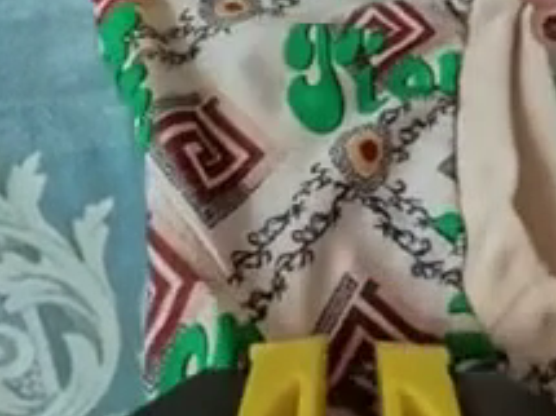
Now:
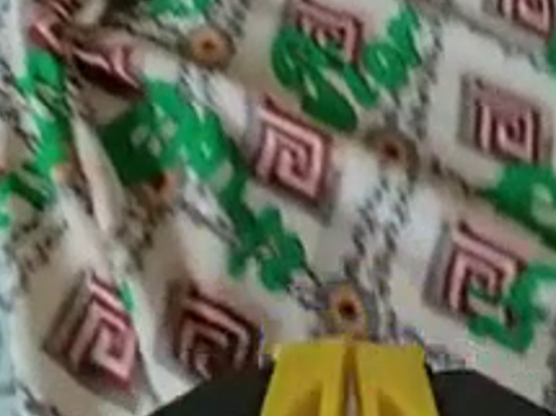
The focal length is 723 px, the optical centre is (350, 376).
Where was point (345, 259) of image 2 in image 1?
out of view
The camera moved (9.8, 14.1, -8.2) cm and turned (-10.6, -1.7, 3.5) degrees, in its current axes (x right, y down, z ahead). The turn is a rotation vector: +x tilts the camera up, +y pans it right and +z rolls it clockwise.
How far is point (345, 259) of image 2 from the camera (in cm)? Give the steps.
Same point in image 1: out of view, so can't triangulate
Estimated depth ≈ 24.5 cm
